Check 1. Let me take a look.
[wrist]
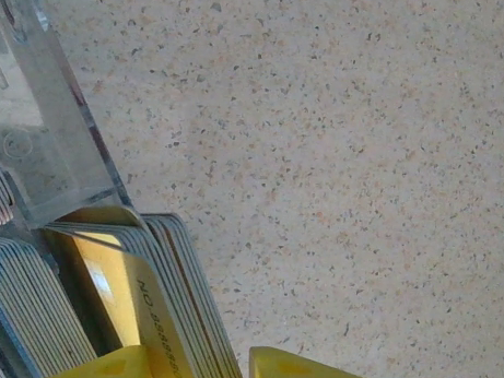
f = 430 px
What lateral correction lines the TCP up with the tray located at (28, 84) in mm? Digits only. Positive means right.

-71

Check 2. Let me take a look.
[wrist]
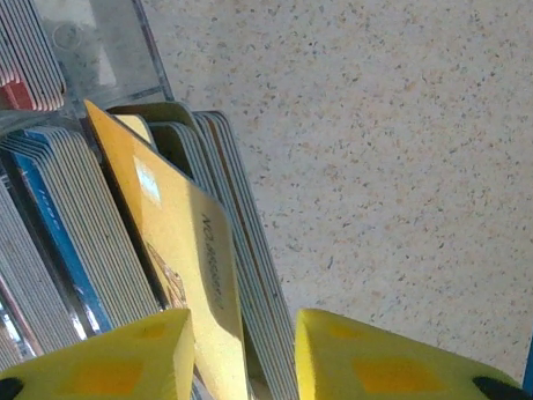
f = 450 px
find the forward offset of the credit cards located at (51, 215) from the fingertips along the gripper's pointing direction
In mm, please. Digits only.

30

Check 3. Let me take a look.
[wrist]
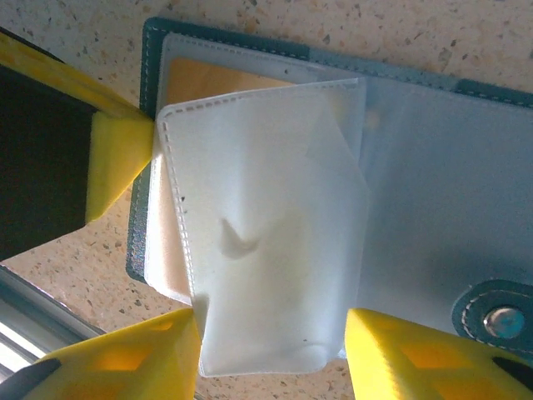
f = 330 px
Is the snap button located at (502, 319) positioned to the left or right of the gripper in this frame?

right

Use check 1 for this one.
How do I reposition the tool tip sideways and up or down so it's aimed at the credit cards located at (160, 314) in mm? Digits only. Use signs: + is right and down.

(-8, -18)

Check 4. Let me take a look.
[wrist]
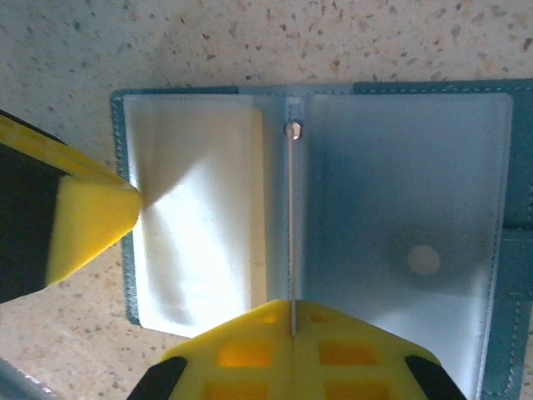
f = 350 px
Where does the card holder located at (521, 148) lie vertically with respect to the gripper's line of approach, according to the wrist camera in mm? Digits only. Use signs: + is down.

-36

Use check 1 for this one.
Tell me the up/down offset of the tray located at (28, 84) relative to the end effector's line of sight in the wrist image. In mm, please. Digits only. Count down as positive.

-40

